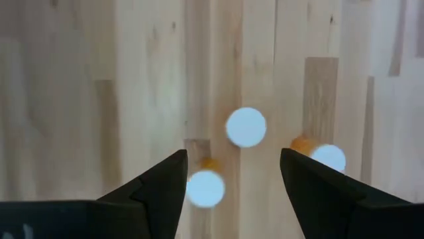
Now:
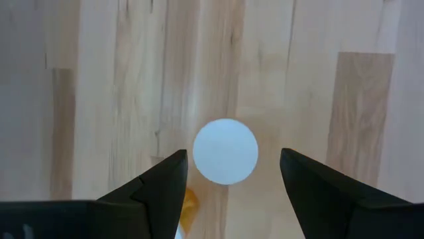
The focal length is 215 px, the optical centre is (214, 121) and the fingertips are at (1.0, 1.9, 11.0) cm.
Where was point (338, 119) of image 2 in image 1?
[307, 102]
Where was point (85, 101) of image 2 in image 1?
[126, 104]
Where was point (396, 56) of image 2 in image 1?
[340, 59]
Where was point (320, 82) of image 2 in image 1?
[295, 78]
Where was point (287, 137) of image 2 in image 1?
[277, 117]
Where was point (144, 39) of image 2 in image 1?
[170, 54]
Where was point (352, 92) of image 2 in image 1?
[315, 84]
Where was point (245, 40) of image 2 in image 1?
[244, 52]
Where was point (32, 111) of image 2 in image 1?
[81, 116]
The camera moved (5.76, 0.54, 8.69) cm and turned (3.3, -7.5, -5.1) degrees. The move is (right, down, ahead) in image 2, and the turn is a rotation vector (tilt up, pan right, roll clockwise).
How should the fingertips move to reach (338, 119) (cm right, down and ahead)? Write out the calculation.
In image 1: (307, 102)
Lens distortion: small
Without the rotation = (307, 102) rotated by (-3.3, 7.5, 5.1) degrees = (343, 124)
Shift in x = 343 - 338 = 5 px, too small to triangulate
Estimated depth ≈ 19.4 cm
Right of the camera = (x - centre x) × depth / focal length = (338 - 214) × 19.4 / 215 = 11.2 cm
Down from the camera = (y - centre y) × depth / focal length = (119 - 121) × 19.4 / 215 = -0.2 cm
From the fingertips = (right, down, depth) - fingertips = (11.2, -0.2, 19.4) - (1.0, 1.9, 11.0) = (10.2, -2.1, 8.4) cm
If I closed now, would that point be between the fingertips? no
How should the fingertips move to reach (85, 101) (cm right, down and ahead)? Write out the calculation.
In image 1: (126, 104)
Lens distortion: small
Without the rotation = (126, 104) rotated by (-3.3, 7.5, 5.1) degrees = (159, 111)
Shift in x = 159 - 85 = 74 px
Pixels from centre = 159 - 214 = -55 px
Depth = (focal length × move right - pixels from centre × move ahead) / shift = (215 × 5.76 - (-55) × 8.69) / 74 = (1238.4 - (-477.95)) / 74 = 1716.35 / 74 = 23.2 cm
Right of the camera ≈ -14.1 cm
Down from the camera ≈ -2.2 cm
From the fingertips = (right, down, depth) - fingertips = (-14.1, -2.2, 23.2) - (1.0, 1.9, 11.0) = (-15.1, -4.1, 12.2) cm
If I closed now, would that point be between the fingertips? no
